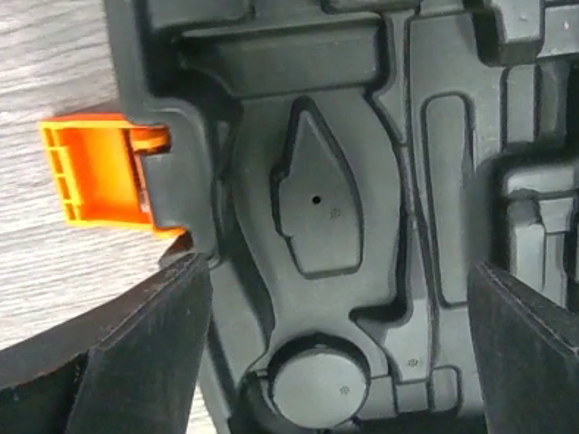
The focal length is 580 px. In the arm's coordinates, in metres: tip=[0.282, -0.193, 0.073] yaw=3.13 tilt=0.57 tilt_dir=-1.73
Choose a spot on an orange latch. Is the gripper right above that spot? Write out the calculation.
Orange latch: pixel (99, 168)
Spot straight below the gripper: (326, 217)
Error right in the image: about -0.074 m
Error up in the image: about 0.013 m
Image right, in the arm's axes = (cos(yaw), sin(yaw)) = (cos(3.13), sin(3.13)) = (-1.000, 0.012)
Image up, in the arm's axes = (-sin(yaw), cos(yaw)) = (-0.012, -1.000)
Move = error right * image right + error up * image up = -0.074 * (-1.000, 0.012) + 0.013 * (-0.012, -1.000) = (0.074, -0.014) m
Goal = tip + move = (0.282, -0.193) + (0.074, -0.014) = (0.356, -0.207) m
Length of the move = sqrt(0.074^2 + (-0.014)^2) = 0.075 m
Lined up (within 0.02 m)? 0.075 >= 0.02, so no
